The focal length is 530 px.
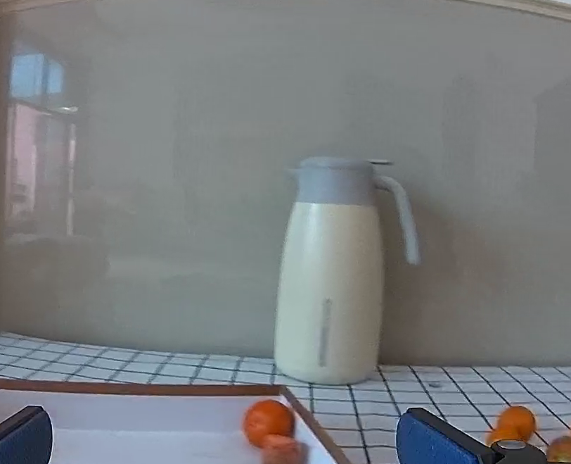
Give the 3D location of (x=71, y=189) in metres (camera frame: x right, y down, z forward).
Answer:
(-0.322, -0.069, 0.753)

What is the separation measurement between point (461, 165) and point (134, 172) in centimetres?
47.7

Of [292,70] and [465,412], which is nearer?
[465,412]

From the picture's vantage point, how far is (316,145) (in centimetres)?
74.3

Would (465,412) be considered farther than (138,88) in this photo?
No

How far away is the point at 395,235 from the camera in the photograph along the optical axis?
0.74m

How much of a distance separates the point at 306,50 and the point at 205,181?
0.24 meters

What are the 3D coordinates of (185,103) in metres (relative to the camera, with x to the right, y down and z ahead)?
(-0.143, -0.189, 0.748)

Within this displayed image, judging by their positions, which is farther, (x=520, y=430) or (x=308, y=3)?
(x=308, y=3)

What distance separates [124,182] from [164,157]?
0.07 m

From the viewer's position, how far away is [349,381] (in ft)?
2.04

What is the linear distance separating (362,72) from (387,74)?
0.119 ft

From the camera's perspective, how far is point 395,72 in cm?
73.9

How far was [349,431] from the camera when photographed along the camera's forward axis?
0.48 m

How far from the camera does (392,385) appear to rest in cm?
63.2

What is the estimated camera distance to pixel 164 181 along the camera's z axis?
2.457ft

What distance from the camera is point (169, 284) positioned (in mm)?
749

